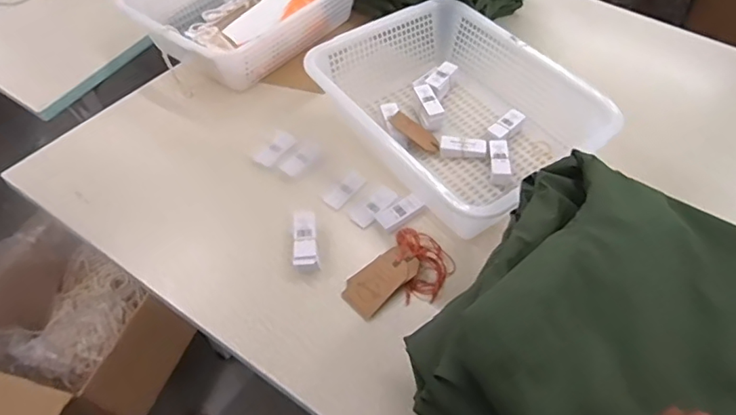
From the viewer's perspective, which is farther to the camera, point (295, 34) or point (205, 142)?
point (295, 34)

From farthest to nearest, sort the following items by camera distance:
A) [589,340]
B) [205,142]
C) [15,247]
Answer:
[15,247], [205,142], [589,340]

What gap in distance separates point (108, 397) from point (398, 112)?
0.88 metres

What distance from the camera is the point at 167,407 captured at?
4.679 ft

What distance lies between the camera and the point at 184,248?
84.6cm

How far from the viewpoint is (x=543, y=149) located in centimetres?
96.1

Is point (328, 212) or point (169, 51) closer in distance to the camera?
point (328, 212)

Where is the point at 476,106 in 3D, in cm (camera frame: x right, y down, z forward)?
(22.0, -20.4, 103.8)

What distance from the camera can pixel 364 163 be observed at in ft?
3.10

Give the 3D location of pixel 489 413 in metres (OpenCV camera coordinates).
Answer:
(0.115, 0.191, 0.499)

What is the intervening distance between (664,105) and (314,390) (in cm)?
99.5

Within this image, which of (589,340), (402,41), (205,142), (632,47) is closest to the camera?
(589,340)

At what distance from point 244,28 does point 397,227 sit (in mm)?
497

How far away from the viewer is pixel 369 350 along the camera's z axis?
748 millimetres

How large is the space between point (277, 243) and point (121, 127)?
1.317ft

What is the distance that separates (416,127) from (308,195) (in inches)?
9.35

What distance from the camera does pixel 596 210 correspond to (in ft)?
1.87

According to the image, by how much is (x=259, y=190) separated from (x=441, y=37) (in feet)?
1.60

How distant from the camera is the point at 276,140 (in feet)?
3.14

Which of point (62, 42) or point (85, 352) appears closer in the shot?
point (62, 42)

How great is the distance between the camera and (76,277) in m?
1.48

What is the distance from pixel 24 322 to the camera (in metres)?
1.38

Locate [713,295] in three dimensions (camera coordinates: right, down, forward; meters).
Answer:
(0.373, 0.095, 0.548)
